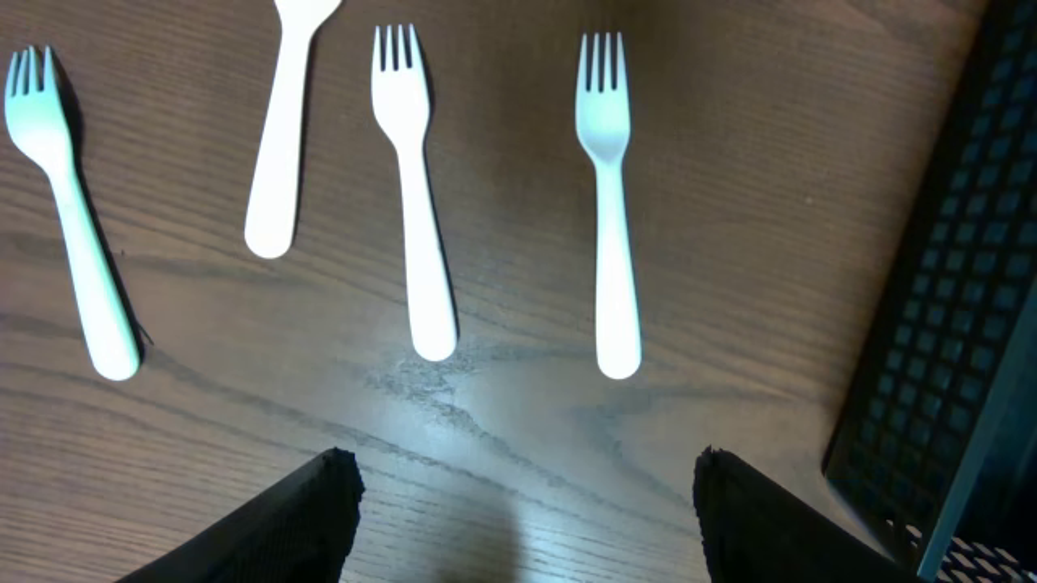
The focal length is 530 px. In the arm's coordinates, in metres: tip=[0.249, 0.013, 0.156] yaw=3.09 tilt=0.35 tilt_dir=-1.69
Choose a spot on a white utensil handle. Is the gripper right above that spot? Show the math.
White utensil handle: pixel (618, 326)
Going straight down, the gripper lands at: (511, 323)
Error right in the image ≈ 0.053 m
Error up in the image ≈ 0.000 m
Image right, in the arm's axes = (cos(yaw), sin(yaw)) = (cos(3.09), sin(3.09)) = (-0.999, 0.052)
Image up, in the arm's axes = (-sin(yaw), cos(yaw)) = (-0.052, -0.999)
Move = error right × image right + error up × image up = 0.053 × (-0.999, 0.052) + 0.000 × (-0.052, -0.999) = (-0.053, 0.003) m
Goal = tip + move = (0.249, 0.013) + (-0.053, 0.003) = (0.196, 0.016) m
Length of the move = √((-0.053)² + 0.003²) = 0.053 m
Lined up (within 0.02 m)? 0.053 ≥ 0.02, so no
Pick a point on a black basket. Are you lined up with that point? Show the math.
Black basket: pixel (930, 463)
Going straight down, the gripper lands at: (511, 323)
Error right in the image ≈ 0.165 m
Error up in the image ≈ -0.044 m
Image right, in the arm's axes = (cos(yaw), sin(yaw)) = (cos(3.09), sin(3.09)) = (-0.999, 0.052)
Image up, in the arm's axes = (-sin(yaw), cos(yaw)) = (-0.052, -0.999)
Move = error right × image right + error up × image up = 0.165 × (-0.999, 0.052) + (-0.044) × (-0.052, -0.999) = (-0.163, 0.053) m
Goal = tip + move = (0.249, 0.013) + (-0.163, 0.053) = (0.086, 0.066) m
Length of the move = √((-0.163)² + 0.053²) = 0.171 m
Lined up (within 0.02 m)? 0.171 ≥ 0.02, so no
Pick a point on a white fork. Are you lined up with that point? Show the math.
White fork: pixel (603, 99)
Going straight down, the gripper lands at: (511, 323)
Error right in the image ≈ 0.042 m
Error up in the image ≈ 0.106 m
Image right, in the arm's axes = (cos(yaw), sin(yaw)) = (cos(3.09), sin(3.09)) = (-0.999, 0.052)
Image up, in the arm's axes = (-sin(yaw), cos(yaw)) = (-0.052, -0.999)
Move = error right × image right + error up × image up = 0.042 × (-0.999, 0.052) + 0.106 × (-0.052, -0.999) = (-0.047, -0.104) m
Goal = tip + move = (0.249, 0.013) + (-0.047, -0.104) = (0.202, -0.091) m
Length of the move = √((-0.047)² + (-0.104)²) = 0.114 m
Lined up (within 0.02 m)? 0.114 ≥ 0.02, so no
